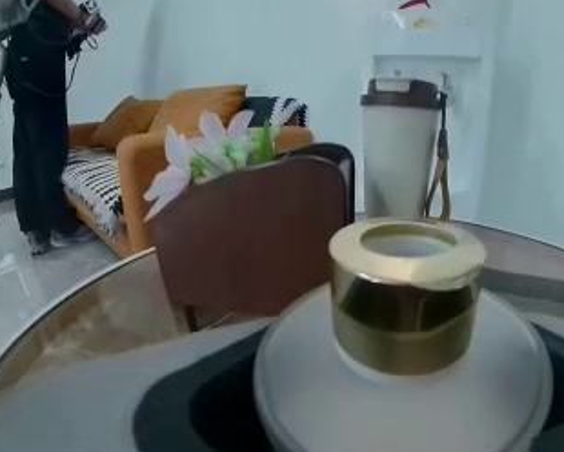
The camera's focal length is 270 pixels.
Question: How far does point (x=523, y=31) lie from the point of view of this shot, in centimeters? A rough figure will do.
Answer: 46

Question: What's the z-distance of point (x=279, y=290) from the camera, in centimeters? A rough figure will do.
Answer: 22

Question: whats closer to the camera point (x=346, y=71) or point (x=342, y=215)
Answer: point (x=342, y=215)

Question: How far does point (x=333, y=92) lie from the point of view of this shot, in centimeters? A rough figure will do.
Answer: 96

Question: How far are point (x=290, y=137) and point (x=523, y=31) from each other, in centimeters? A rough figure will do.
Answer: 88

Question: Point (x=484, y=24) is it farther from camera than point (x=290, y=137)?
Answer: nope

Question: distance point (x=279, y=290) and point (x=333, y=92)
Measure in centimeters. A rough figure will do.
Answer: 94

